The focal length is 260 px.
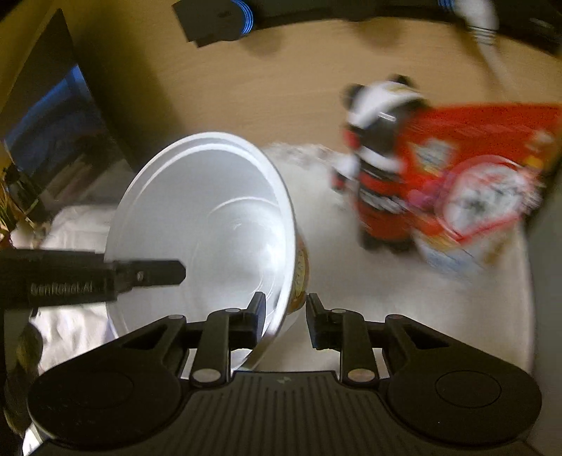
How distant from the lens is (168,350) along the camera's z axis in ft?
0.211

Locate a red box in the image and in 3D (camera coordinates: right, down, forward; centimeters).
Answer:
(473, 165), at (17.9, -7.1, 20.9)

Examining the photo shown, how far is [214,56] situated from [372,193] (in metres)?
0.295

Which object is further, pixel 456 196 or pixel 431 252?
pixel 431 252

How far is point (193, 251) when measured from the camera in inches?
6.86

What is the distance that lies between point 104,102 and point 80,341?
0.509 meters

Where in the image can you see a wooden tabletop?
[281, 71]

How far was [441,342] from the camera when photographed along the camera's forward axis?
69 mm

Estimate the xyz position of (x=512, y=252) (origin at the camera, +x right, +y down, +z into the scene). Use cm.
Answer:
(31.0, 1.9, 27.8)

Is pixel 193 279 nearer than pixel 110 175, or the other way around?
pixel 193 279

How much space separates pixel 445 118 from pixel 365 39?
15.9 cm

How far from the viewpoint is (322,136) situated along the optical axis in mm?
385

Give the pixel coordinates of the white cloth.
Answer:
(351, 273)

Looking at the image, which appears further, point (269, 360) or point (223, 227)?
point (269, 360)

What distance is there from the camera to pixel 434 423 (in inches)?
1.55

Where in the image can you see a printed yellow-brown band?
(300,276)

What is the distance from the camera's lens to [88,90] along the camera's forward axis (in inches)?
10.51

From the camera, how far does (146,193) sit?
15.1 centimetres

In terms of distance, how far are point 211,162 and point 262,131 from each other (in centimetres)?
29.7

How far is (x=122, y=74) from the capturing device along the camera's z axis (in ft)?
1.203

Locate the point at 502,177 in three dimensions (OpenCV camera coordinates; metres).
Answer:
(0.228, -0.065, 0.215)
